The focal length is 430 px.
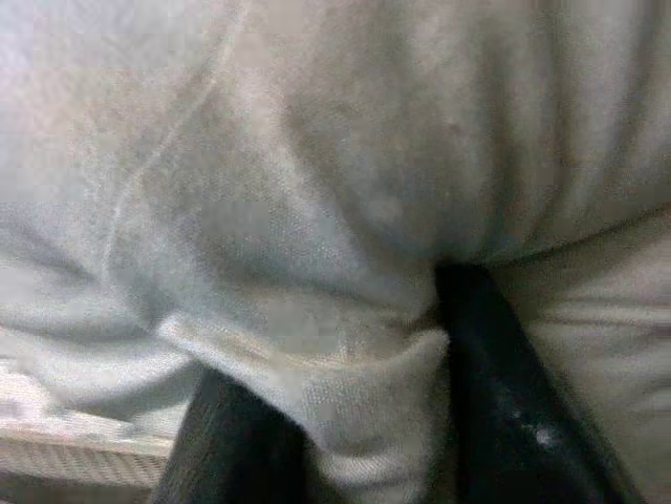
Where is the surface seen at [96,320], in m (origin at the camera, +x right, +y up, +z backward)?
(-0.047, -0.014, -0.085)

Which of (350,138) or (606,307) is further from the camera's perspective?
(606,307)

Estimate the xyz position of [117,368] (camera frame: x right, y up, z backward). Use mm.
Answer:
(-48, -26, -96)

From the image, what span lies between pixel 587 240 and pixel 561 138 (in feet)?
0.09

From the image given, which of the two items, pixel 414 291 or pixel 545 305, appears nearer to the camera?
pixel 414 291

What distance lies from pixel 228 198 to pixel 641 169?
6.5 cm

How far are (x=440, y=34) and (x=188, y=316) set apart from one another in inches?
1.97

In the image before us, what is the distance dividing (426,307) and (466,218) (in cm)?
1.5

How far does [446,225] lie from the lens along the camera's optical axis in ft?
0.21

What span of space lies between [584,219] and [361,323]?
0.04m

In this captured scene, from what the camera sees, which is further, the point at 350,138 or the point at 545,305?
the point at 545,305

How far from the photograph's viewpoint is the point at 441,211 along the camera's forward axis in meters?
0.06

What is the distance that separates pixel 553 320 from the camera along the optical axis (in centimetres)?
9.0

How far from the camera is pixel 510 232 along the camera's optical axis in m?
0.07

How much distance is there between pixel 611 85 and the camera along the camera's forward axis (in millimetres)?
62

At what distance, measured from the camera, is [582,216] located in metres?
0.07

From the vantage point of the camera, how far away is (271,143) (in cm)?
5.4

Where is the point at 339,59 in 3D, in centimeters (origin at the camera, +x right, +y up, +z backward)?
(0.1, 2.4, -5.4)

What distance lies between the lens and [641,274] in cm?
8.3

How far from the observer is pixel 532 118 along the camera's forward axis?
0.06 metres

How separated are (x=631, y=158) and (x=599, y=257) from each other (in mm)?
24
